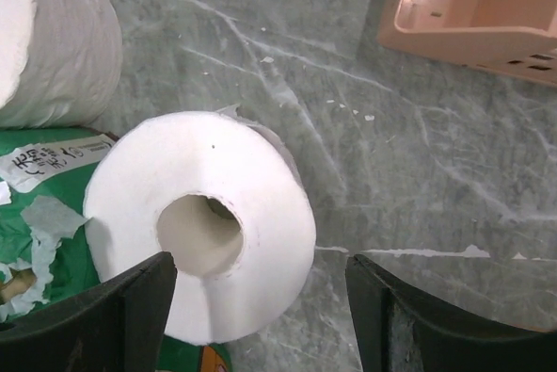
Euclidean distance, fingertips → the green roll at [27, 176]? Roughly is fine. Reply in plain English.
0.11 meters, roughly.
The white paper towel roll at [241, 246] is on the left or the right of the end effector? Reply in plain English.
It's left for the white paper towel roll at [241, 246].
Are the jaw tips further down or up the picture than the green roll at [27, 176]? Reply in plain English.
The jaw tips are further down in the picture.
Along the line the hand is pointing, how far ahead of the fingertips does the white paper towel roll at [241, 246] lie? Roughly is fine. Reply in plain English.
The white paper towel roll at [241, 246] is 0.02 meters ahead.
